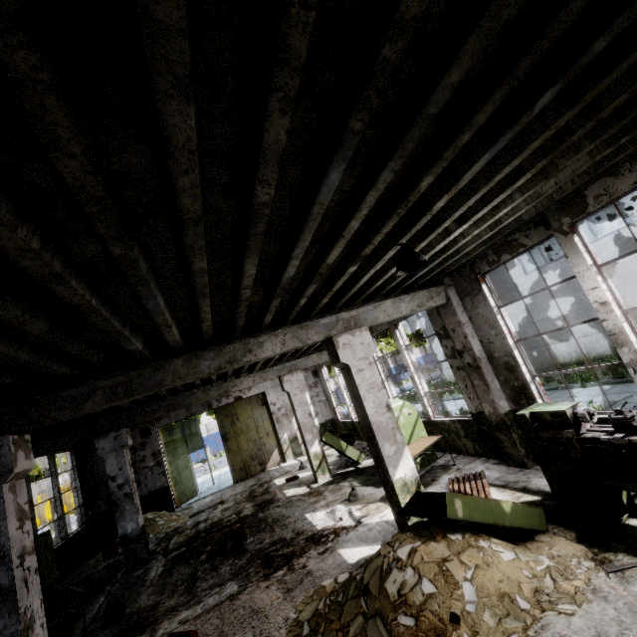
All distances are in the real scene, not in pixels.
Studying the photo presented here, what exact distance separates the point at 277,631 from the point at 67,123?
634 cm

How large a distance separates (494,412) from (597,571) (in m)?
3.63

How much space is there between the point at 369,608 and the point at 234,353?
414 centimetres

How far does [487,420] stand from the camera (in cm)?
775

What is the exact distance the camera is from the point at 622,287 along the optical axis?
1277 cm

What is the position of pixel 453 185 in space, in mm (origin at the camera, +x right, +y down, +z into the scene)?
(1363, -1343, 3219)

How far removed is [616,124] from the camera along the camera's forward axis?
3.18 metres

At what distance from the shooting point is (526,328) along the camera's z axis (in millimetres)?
16938

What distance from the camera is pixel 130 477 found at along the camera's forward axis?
977 cm

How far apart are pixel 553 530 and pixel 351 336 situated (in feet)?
14.1

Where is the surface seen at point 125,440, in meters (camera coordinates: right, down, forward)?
(-5.99, 3.79, 9.90)

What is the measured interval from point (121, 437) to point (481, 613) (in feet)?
33.3

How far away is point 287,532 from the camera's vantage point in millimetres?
7941

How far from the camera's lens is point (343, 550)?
243 inches

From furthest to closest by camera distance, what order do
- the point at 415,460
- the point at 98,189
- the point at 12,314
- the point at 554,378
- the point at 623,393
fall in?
the point at 554,378 > the point at 623,393 > the point at 415,460 > the point at 12,314 > the point at 98,189

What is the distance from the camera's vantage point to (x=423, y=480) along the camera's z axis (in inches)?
321

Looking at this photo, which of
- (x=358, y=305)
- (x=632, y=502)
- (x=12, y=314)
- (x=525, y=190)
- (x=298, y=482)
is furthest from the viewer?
(x=298, y=482)

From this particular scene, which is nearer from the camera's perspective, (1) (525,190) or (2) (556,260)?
(1) (525,190)

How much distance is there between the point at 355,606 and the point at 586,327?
617 inches

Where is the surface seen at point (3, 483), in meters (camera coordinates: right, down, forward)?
(-4.30, 2.25, 4.35)

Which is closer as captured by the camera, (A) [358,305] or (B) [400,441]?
(B) [400,441]

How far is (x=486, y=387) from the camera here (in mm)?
7215

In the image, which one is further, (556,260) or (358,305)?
(556,260)
